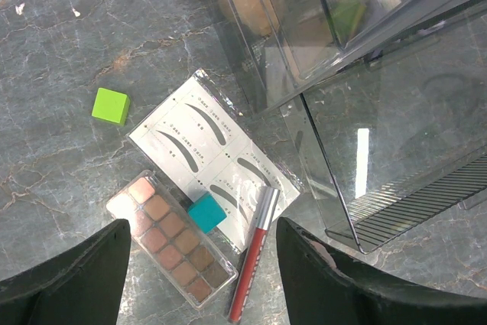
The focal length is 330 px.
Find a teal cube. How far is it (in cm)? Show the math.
Position in the image: (206, 213)
Edge pixels: (196, 201), (216, 224)
Size in pixels = sqrt((216 - 196)^2 + (224 - 201)^2) = 30 px
True size: about 2.7 cm
Distance = focal length * true size / size in pixels = 330 * 2.7 / 30 = 29.7 cm
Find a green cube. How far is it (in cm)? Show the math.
Position in the image: (112, 101)
Edge pixels: (94, 101), (127, 111)
Size in pixels = sqrt((127 - 94)^2 + (111 - 101)^2) = 34 px
True size: about 2.8 cm
Distance = focal length * true size / size in pixels = 330 * 2.8 / 34 = 27.2 cm
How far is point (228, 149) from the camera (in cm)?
31.0
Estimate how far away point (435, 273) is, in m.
0.34
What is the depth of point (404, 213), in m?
0.24
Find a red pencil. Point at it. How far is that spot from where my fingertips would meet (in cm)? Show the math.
Where the fingertips would meet: pixel (201, 225), depth: about 14.9 cm
Red pencil: pixel (267, 203), depth: about 31.2 cm
Ahead = object depth - fingertip depth = 31.2 - 14.9 = 16.3 cm
Right of the fingertips: about 5.9 cm
Down from the fingertips: about -0.1 cm
Distance = sqrt(ahead^2 + right^2 + down^2) = sqrt(16.3^2 + 5.9^2 + (-0.1)^2) = 17.3 cm
